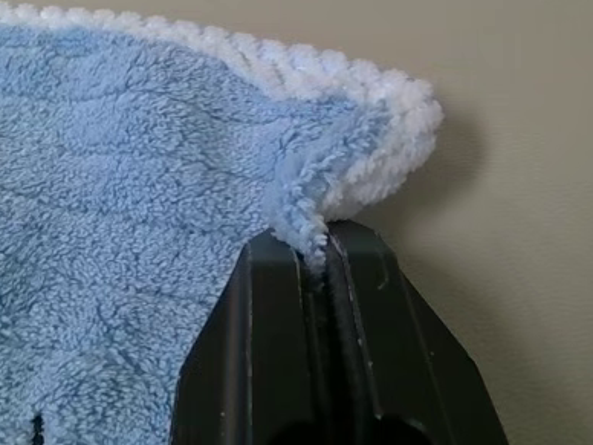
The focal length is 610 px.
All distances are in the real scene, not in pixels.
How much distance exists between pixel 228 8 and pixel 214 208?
0.179 ft

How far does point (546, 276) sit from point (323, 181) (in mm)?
40

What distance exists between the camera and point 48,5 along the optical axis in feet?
0.454

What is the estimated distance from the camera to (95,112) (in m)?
0.108

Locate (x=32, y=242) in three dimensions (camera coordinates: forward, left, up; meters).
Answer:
(0.098, 0.044, -0.003)

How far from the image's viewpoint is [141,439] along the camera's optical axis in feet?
0.276

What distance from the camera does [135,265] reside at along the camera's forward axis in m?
0.096

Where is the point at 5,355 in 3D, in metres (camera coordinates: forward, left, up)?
(0.089, 0.044, -0.020)

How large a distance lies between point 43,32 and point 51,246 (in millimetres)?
49

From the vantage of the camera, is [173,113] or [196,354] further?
[173,113]

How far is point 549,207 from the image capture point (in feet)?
0.345

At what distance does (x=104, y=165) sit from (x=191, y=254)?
2.4 cm

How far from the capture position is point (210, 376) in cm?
6.5

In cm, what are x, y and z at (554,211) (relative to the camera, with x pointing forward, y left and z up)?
(10.5, -4.3, 0.2)

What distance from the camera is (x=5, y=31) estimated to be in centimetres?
12.1

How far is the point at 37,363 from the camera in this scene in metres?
0.089

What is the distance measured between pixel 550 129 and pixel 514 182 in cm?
1.2

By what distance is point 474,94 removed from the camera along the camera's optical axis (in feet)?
0.368

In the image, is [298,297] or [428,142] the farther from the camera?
[428,142]

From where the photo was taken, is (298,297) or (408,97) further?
(408,97)
